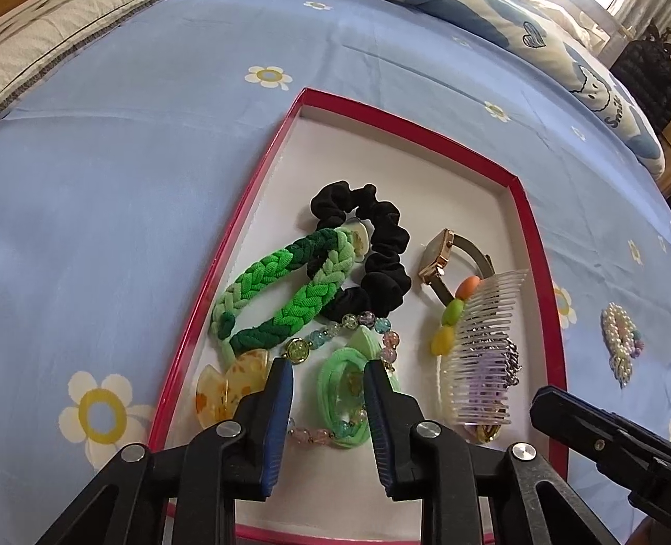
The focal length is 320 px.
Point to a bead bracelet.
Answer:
[357,327]

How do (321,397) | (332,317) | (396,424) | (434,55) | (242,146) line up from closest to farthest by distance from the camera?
(396,424)
(321,397)
(332,317)
(242,146)
(434,55)

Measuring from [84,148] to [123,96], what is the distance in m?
0.075

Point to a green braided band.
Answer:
[279,293]

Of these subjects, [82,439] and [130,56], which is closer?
[82,439]

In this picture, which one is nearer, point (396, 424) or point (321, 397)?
point (396, 424)

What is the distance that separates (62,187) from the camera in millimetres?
155

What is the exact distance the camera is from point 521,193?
0.255 meters

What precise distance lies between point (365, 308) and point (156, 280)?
0.108m

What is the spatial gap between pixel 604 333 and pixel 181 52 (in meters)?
0.532

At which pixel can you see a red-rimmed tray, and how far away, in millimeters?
(533, 256), 223 millimeters

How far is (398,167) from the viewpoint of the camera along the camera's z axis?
9.76 inches

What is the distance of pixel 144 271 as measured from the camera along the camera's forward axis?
14.8 cm

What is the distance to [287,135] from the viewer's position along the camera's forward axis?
227 millimetres

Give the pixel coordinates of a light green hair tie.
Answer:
(342, 403)

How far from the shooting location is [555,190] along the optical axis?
32.8 cm

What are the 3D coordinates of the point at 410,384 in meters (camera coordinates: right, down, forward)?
(0.040, 0.058, 0.161)

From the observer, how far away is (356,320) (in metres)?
0.158

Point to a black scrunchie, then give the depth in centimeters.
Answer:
[384,246], 18.3 centimeters

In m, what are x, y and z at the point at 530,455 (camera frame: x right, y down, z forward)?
(0.048, 0.044, 0.059)

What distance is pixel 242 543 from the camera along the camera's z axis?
0.098 metres

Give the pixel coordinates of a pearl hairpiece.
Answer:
[617, 340]

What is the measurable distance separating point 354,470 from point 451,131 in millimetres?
324
